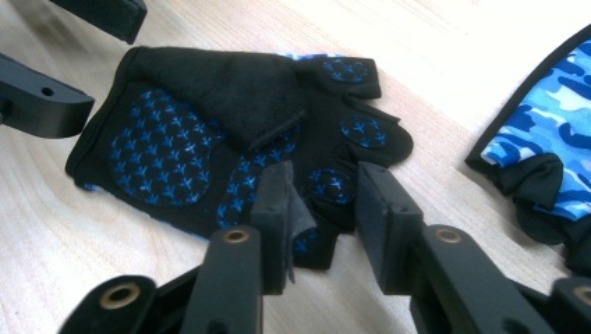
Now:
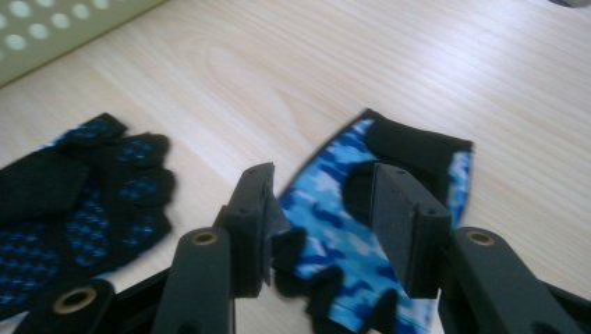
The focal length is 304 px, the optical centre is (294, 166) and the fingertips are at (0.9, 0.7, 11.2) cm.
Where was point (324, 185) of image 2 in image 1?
[572, 103]
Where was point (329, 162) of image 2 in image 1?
[572, 75]
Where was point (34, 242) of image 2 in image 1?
[204, 149]
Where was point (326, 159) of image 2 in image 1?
[568, 71]
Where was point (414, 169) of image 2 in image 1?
out of view
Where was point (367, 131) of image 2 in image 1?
out of view
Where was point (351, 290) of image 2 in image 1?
out of view
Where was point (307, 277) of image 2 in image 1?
[578, 217]
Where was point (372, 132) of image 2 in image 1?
out of view
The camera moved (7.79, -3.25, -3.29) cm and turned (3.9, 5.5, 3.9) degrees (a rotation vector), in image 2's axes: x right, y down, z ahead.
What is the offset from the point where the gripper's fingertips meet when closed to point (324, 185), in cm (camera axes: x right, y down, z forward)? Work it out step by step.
Match in image 1: (572, 103)
Lens distortion: small
Without the rotation = (572, 103) rotated by (-3.9, -5.5, -3.9) degrees = (516, 112)
Parallax in x = 516 − 324 = 192 px
Pixels from centre = 516 − 294 = 222 px
Depth = (focal length × move right − pixels from centre × move ahead) ÷ parallax = (304 × 7.79 − 222 × (-3.29)) ÷ 192 = (2368.16 − (-730.38)) ÷ 192 = 3098.54 ÷ 192 = 16.1 cm
Right of the camera = (x − centre x) × depth ÷ focal length = (324 − 294) × 16.1 ÷ 304 = 1.6 cm
Down from the camera = (y − centre y) × depth ÷ focal length = (185 − 166) × 16.1 ÷ 304 = 1.0 cm
Offset = (right, down, depth) − fingertips = (1.6, 1.0, 16.1) − (0.9, 0.7, 11.2) = (0.7, 0.3, 4.9) cm
Between the fingers? no
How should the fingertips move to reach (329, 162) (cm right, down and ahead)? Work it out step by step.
Match in image 1: (572, 75)
Lens distortion: small
Without the rotation = (572, 75) rotated by (-3.9, -5.5, -3.9) degrees = (513, 87)
Parallax in x = 513 − 329 = 184 px
Pixels from centre = 513 − 294 = 219 px
Depth = (focal length × move right − pixels from centre × move ahead) ÷ parallax = (304 × 7.79 − 219 × (-3.29)) ÷ 184 = (2368.16 − (-720.51)) ÷ 184 = 3088.67 ÷ 184 = 16.8 cm
Right of the camera = (x − centre x) × depth ÷ focal length = (329 − 294) × 16.8 ÷ 304 = 1.9 cm
Down from the camera = (y − centre y) × depth ÷ focal length = (162 − 166) × 16.8 ÷ 304 = -0.2 cm
Offset = (right, down, depth) − fingertips = (1.9, -0.2, 16.8) − (0.9, 0.7, 11.2) = (1.0, -0.9, 5.6) cm
Between the fingers? no
